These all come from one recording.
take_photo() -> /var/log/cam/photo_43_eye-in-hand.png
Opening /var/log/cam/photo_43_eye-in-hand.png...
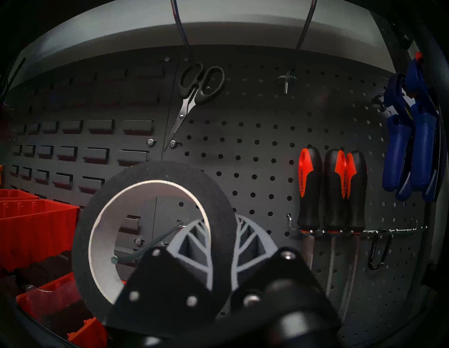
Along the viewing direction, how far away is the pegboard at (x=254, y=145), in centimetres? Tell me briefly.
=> I'd estimate 24.6 cm.
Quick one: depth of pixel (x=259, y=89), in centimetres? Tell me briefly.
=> Roughly 25.5 cm from the viewpoint.
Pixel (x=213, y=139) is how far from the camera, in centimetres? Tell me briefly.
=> Its depth is about 25.2 cm.
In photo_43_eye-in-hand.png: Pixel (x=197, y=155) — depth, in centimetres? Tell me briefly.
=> It's about 25.1 cm away.
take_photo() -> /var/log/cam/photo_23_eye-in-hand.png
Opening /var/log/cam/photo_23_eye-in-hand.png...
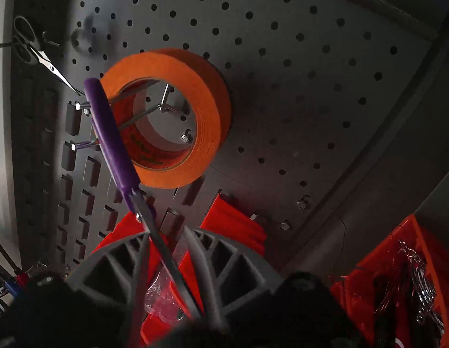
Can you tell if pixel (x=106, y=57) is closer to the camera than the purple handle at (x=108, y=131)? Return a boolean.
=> False
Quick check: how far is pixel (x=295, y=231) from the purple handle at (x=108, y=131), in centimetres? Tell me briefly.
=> About 26.6 cm, straight-line.
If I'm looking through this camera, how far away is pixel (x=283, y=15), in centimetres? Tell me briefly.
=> Around 23.0 cm.
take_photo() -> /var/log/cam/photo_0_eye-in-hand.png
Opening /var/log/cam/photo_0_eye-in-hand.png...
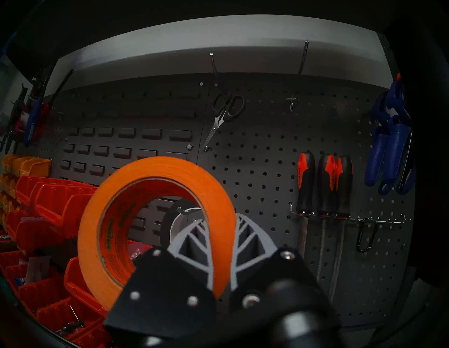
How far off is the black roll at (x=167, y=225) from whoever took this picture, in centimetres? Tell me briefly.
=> About 21.5 cm.
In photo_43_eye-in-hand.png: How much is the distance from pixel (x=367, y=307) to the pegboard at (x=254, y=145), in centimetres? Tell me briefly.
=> That's roughly 32.1 cm.
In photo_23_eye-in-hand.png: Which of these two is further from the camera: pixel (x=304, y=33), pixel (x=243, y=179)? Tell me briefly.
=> Pixel (x=243, y=179).
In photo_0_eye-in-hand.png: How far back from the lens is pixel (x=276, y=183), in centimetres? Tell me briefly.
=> Looks like 31.6 cm.
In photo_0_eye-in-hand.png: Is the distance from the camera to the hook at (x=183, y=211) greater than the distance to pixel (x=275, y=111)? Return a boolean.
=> False
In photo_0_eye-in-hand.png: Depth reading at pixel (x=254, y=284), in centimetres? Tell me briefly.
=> The camera is 6.0 cm from pixel (x=254, y=284).
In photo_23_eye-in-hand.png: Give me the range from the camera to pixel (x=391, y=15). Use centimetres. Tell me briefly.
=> 20.1 cm or so.
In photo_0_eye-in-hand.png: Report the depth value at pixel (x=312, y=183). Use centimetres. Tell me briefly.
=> Depth: 27.8 cm.
